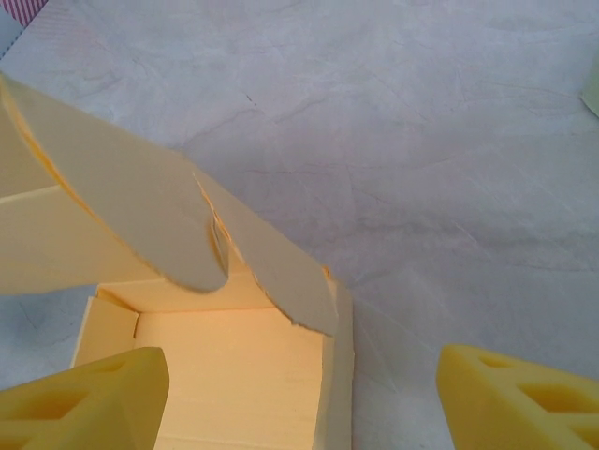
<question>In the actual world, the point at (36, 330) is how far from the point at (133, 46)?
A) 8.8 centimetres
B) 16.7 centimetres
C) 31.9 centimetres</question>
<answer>C)</answer>
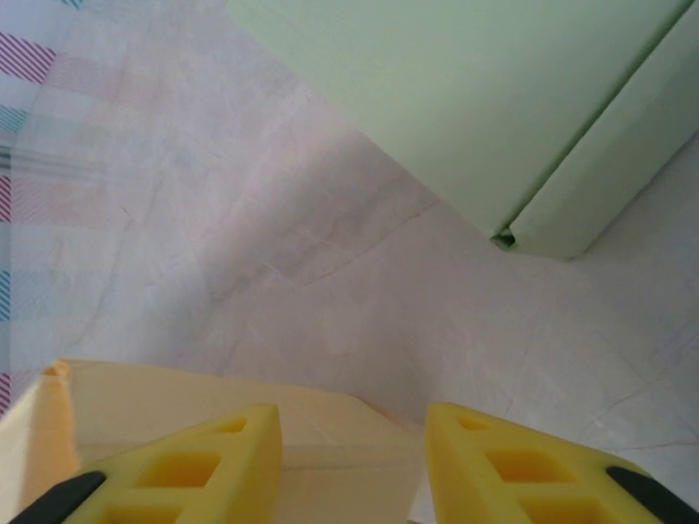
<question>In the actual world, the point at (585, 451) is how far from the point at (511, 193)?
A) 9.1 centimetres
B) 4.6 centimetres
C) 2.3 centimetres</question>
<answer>B)</answer>
